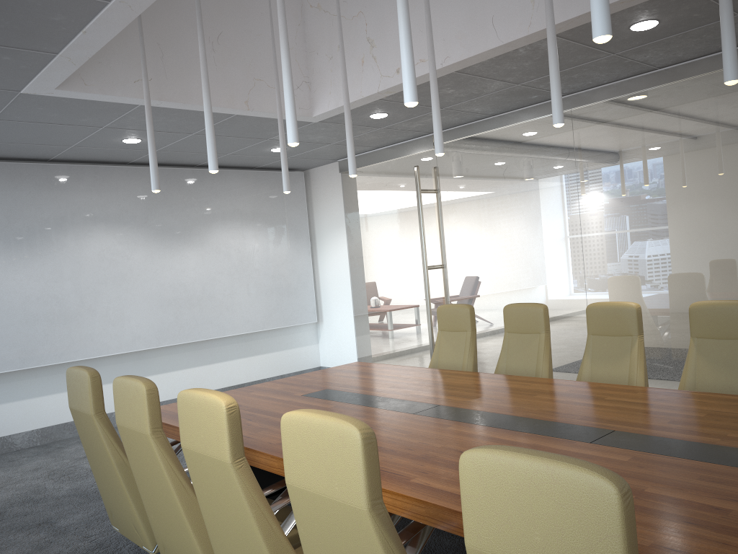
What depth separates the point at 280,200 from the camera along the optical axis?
10.2 m

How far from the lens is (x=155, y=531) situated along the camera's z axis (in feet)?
11.7

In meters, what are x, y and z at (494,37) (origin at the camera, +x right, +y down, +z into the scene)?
(1.00, -1.90, 5.08)

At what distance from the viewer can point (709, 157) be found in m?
5.99

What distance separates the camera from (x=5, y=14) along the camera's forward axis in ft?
12.2

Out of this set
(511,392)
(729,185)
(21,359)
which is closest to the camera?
(511,392)

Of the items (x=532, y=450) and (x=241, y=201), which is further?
(x=241, y=201)

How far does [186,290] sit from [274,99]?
140 inches

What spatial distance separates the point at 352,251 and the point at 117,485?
645 centimetres

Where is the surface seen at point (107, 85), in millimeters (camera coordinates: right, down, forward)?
(-2222, -1627, 5436)

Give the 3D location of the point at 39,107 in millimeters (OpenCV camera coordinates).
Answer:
(-2926, -1500, 5671)

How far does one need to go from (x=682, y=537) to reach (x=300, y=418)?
1307 mm

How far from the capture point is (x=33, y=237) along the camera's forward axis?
7743 millimetres

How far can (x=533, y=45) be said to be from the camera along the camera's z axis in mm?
5162

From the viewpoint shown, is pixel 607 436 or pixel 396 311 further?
pixel 396 311

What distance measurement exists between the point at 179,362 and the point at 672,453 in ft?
24.5

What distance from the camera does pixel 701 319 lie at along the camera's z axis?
14.6ft

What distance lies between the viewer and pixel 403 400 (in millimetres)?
4470

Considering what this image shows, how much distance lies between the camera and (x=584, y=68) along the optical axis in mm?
5958

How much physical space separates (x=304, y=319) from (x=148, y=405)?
7.28m

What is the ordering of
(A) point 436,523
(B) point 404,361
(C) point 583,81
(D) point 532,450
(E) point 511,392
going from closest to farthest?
1. (D) point 532,450
2. (A) point 436,523
3. (E) point 511,392
4. (C) point 583,81
5. (B) point 404,361

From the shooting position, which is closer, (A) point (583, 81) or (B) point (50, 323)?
(A) point (583, 81)

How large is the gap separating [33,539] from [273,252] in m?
5.78
